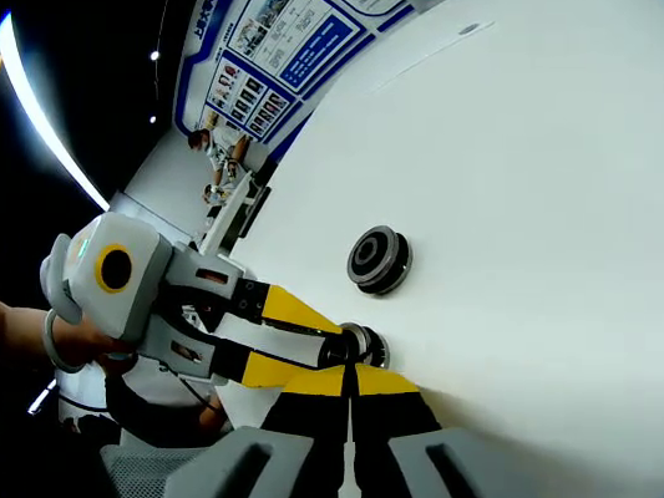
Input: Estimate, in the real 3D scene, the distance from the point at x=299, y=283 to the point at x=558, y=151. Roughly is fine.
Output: Going straight from the point at x=299, y=283 to the point at x=558, y=151 covers 244 mm.
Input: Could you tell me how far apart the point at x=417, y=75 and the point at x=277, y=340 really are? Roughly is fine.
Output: Between the point at x=417, y=75 and the point at x=277, y=340, the distance is 392 mm.
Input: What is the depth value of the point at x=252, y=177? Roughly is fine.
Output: The range from the camera to the point at x=252, y=177 is 2167 mm.
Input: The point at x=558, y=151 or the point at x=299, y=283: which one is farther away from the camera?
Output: Of the point at x=558, y=151 and the point at x=299, y=283, the camera is farther from the point at x=299, y=283.
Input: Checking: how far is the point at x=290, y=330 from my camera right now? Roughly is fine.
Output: From the lens, the point at x=290, y=330 is about 152 mm away.
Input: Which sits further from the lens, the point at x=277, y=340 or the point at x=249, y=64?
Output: Between the point at x=249, y=64 and the point at x=277, y=340, the object deeper in the scene is the point at x=249, y=64.
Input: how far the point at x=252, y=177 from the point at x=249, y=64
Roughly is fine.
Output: The point at x=249, y=64 lies at a distance from the point at x=252, y=177 of about 1398 mm.
